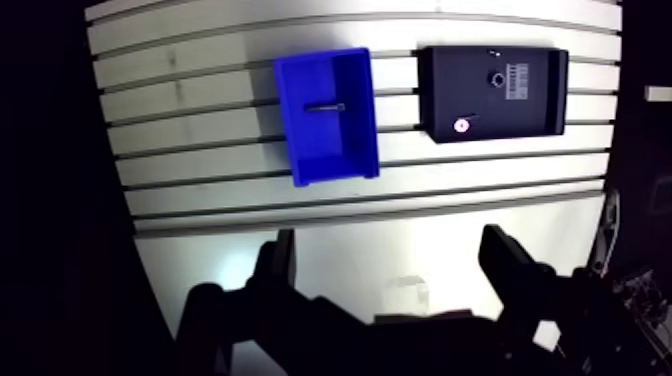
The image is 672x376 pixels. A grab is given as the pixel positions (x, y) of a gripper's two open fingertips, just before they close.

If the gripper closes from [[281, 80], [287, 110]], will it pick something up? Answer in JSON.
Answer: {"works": false, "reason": "too_narrow"}

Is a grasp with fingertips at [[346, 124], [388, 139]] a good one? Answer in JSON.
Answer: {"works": true}

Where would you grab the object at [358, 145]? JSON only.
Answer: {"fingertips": [[269, 97], [300, 93]]}

